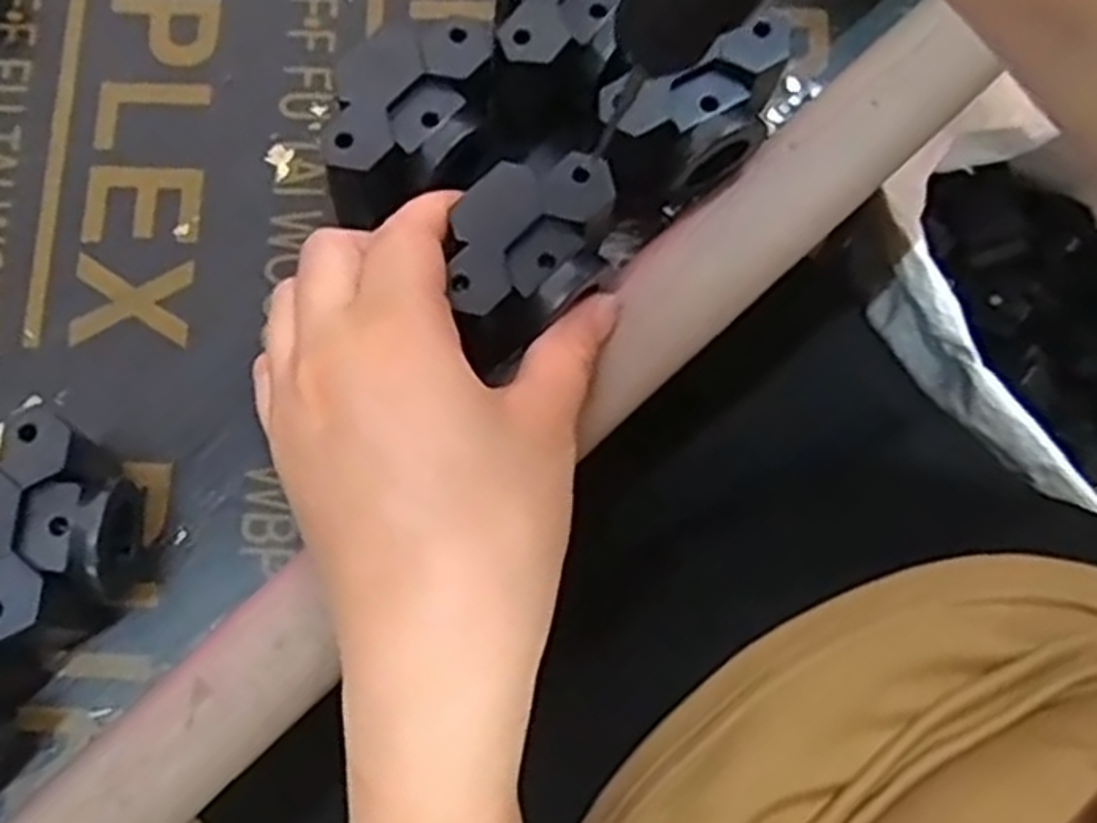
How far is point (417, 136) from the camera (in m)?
0.26
